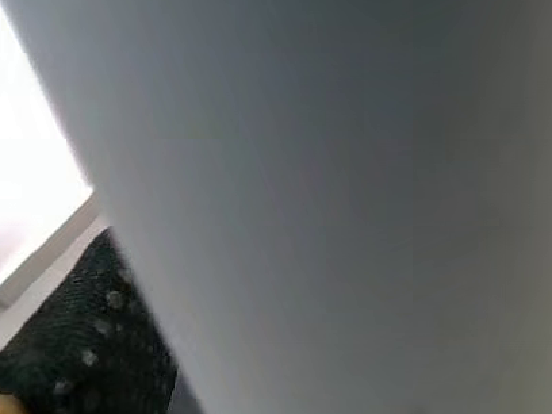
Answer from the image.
Operator: how far away is the leg at (406, 191) from the camera in this shot
Measure in centimeters. Round it. Digits only.
Robot: 4
Operator: How far is the point at (91, 43) from where the picture was taken (centimeters)? Round it. Digits only.
Robot: 5
Operator: From the camera, how far is the point at (184, 236) (centimeters)? Round it. Digits only.
Robot: 5
Operator: Find the distance between the point at (356, 33) and the point at (140, 125). Measure in centimeters. Round it. Digits only.
Robot: 2
Operator: Judging by depth only, is the point at (131, 324) nearer to the viewer than the point at (391, 65)?
Robot: No
Operator: Estimate the camera's range to the point at (356, 33). Measure in centimeters. Round it. Digits only.
Robot: 4
Operator: What's the camera depth reading for the point at (140, 125) (centimeters)? Round it. Digits only.
Robot: 5
